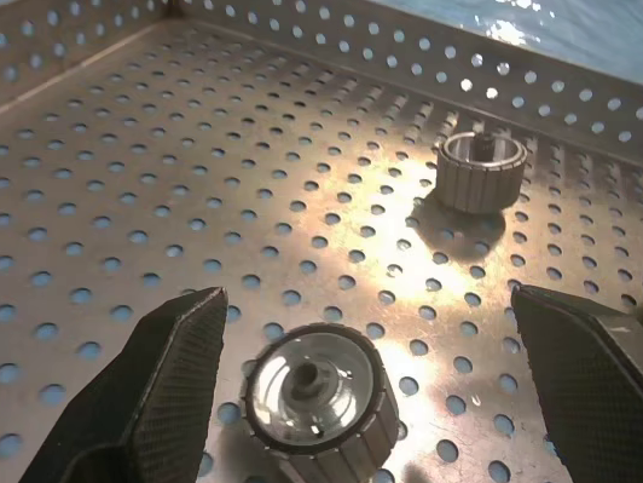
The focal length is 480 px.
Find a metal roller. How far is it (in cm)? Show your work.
Position in the image: (320, 409)
Endpoints: (276, 342), (376, 471)
Apparent size = sqrt((376 - 276)^2 + (471 - 342)^2) = 163 px
Actual size: about 4.0 cm
Distance = focal length * actual size / apparent size = 480 * 4.0 / 163 = 11.8 cm
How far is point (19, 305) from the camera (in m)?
0.147
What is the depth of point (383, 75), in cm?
27.6
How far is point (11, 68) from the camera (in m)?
0.208
